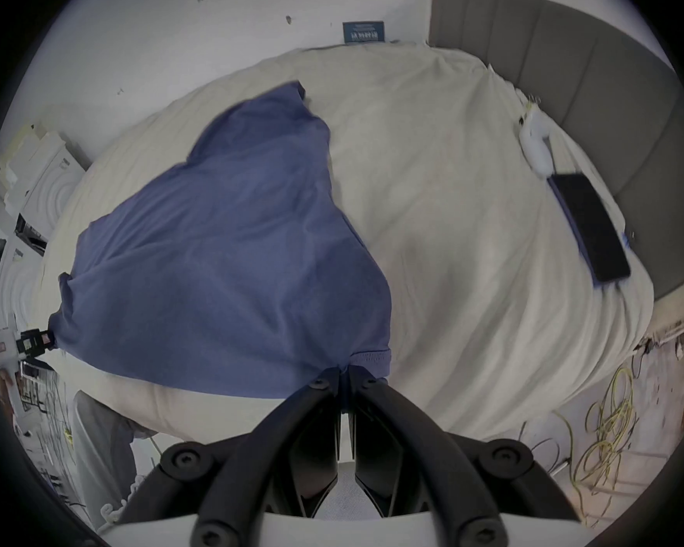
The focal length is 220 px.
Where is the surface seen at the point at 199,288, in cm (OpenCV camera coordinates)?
(-12.7, 1.3, 17.1)

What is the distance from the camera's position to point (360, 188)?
0.207 meters

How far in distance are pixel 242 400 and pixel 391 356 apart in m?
0.121

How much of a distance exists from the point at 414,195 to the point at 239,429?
0.259 m

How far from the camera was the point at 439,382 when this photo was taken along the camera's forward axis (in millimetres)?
133

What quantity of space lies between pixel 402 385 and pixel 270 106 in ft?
1.163

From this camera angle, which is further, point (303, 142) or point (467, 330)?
point (303, 142)

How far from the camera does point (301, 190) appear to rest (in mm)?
197

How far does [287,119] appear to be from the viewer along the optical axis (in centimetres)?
23.8

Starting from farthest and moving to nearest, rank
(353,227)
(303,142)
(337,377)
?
(303,142) → (353,227) → (337,377)

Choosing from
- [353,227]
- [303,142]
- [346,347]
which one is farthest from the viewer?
[303,142]

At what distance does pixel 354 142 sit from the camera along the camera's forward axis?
237 millimetres

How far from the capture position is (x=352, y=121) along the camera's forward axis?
0.255 meters

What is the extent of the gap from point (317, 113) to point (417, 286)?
291mm

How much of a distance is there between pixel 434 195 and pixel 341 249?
0.360 ft

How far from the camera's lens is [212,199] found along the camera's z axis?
0.692ft

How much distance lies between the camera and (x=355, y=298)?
14.7 cm

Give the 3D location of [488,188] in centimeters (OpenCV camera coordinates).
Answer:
(15.4, -9.0, 18.8)

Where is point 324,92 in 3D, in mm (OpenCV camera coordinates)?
(-34, -321, 305)

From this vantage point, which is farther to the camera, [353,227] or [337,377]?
[353,227]

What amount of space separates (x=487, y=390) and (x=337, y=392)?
0.120 meters

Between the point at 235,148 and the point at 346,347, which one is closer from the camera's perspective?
the point at 346,347

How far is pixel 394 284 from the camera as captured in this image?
0.541 ft
